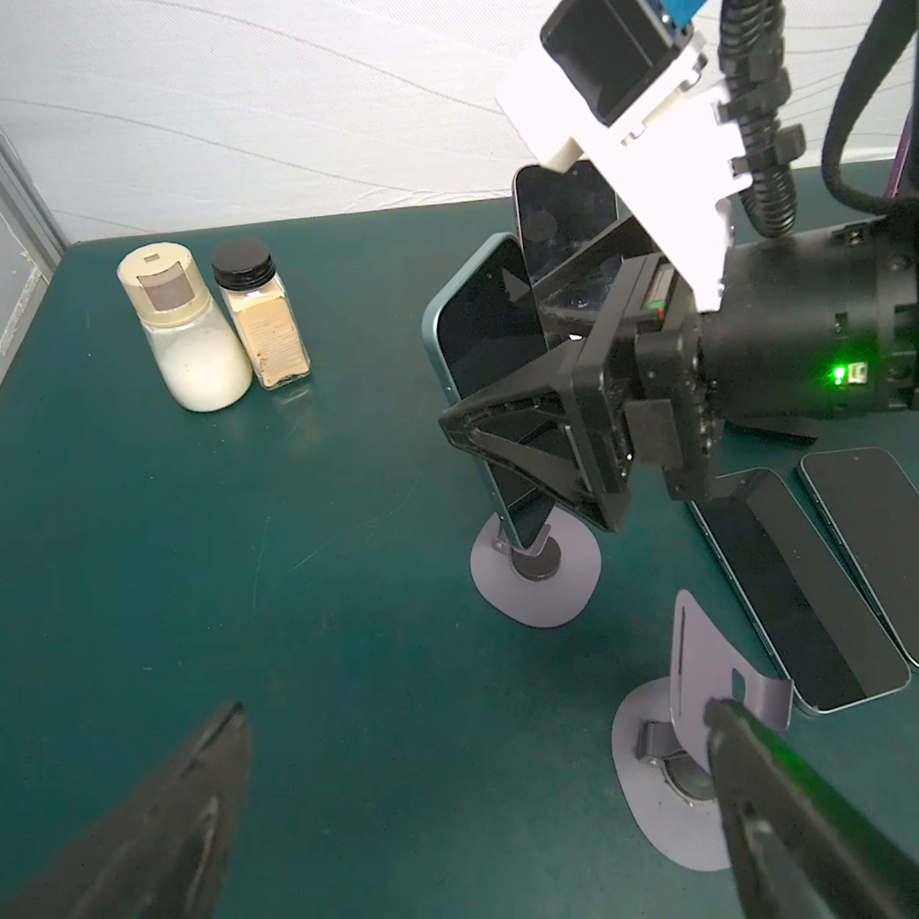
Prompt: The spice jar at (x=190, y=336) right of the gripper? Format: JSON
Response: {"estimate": false}

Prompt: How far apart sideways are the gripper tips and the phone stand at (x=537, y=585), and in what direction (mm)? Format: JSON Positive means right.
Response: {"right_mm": 44}

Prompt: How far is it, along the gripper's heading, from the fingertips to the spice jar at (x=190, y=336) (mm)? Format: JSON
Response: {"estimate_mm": 312}

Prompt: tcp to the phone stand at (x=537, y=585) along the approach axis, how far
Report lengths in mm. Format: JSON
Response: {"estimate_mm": 197}

